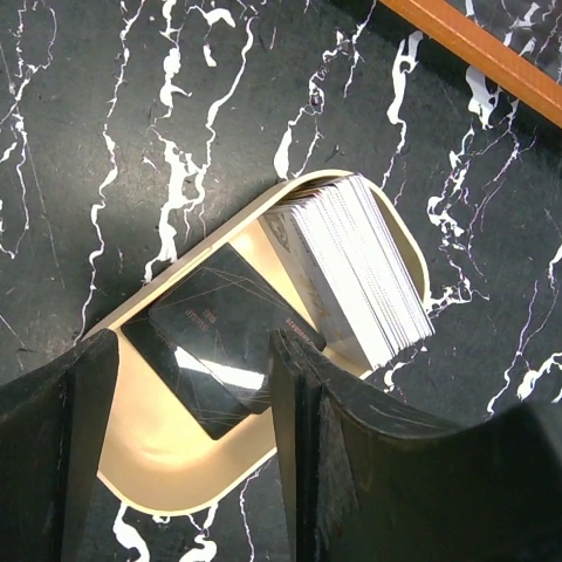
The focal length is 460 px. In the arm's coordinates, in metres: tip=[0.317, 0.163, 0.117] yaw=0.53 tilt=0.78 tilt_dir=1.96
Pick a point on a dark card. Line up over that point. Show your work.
Dark card: at (223, 310)
Spot straight below the gripper: (172, 298)
Gap right in the image ≈ 0.026 m
Gap up in the image ≈ -0.007 m
Image right, in the arm's axes = (cos(yaw), sin(yaw)) = (cos(0.53), sin(0.53)) = (0.863, 0.506)
Image up, in the arm's axes = (-sin(yaw), cos(yaw)) = (-0.506, 0.863)
Move = gap right · image right + gap up · image up = 0.026 · (0.863, 0.506) + (-0.007) · (-0.506, 0.863) = (0.026, 0.007) m
Target = tip + move = (0.317, 0.163) + (0.026, 0.007) = (0.343, 0.170) m
Length of the move = √(0.026² + 0.007²) = 0.027 m
Lined up before moving (within 0.02 m)? 0.027 ≥ 0.02, so no
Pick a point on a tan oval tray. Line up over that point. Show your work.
Tan oval tray: at (160, 463)
Spot straight below the gripper: (172, 298)
Gap right in the image ≈ -0.007 m
Gap up in the image ≈ -0.092 m
Image right, in the arm's axes = (cos(yaw), sin(yaw)) = (cos(0.53), sin(0.53)) = (0.863, 0.506)
Image up, in the arm's axes = (-sin(yaw), cos(yaw)) = (-0.506, 0.863)
Move = gap right · image right + gap up · image up = -0.007 · (0.863, 0.506) + (-0.092) · (-0.506, 0.863) = (0.041, -0.083) m
Target = tip + move = (0.317, 0.163) + (0.041, -0.083) = (0.358, 0.080) m
Length of the move = √(0.041² + (-0.083)²) = 0.093 m
Lined up before moving (within 0.02 m)? 0.093 ≥ 0.02, so no
